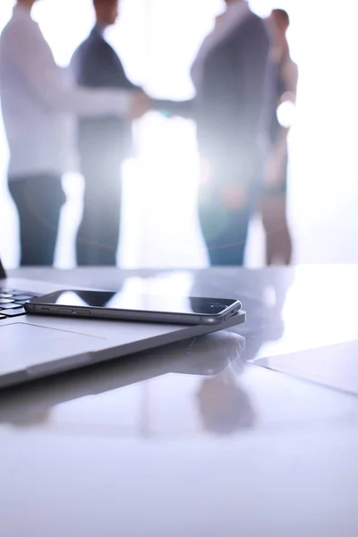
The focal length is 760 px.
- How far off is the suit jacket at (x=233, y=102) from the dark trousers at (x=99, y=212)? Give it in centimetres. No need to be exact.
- 80 centimetres
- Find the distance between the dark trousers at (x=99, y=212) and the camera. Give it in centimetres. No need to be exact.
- 347 centimetres
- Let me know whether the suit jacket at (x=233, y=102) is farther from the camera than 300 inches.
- No
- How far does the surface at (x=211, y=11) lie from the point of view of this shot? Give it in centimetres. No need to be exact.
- 350 centimetres
